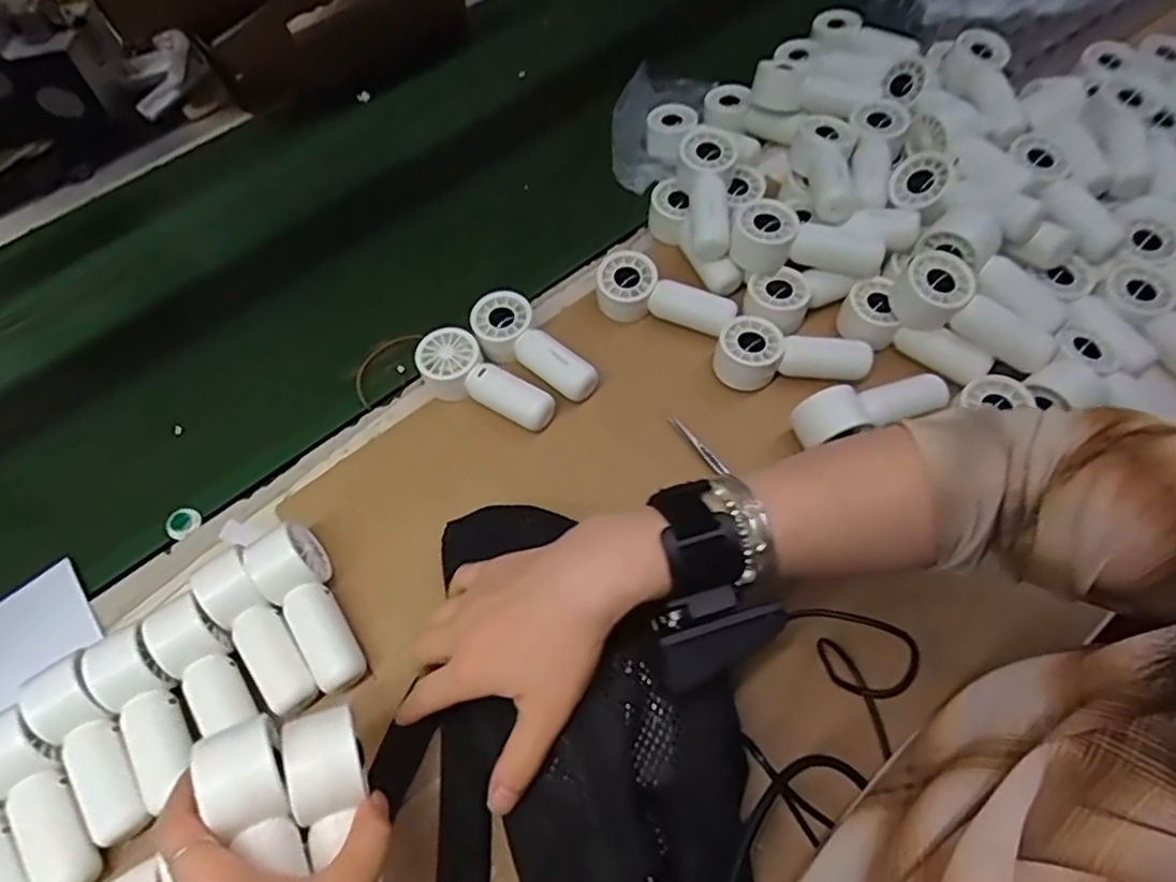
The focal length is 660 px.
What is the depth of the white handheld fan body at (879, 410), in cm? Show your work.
Edge pixels: (791, 426), (945, 381)
Real size ~ 11.2 cm
Size in the image = sqrt((945 - 791)**2 + (426 - 381)**2) = 160 px
Distance = focal length * real size / size in the image = 660 * 11.2 / 160 = 46.2 cm
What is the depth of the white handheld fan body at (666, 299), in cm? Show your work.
Edge pixels: (597, 270), (720, 334)
Real size ~ 10.9 cm
Size in the image = sqrt((720 - 597)**2 + (334 - 270)**2) = 139 px
Distance = focal length * real size / size in the image = 660 * 10.9 / 139 = 51.8 cm
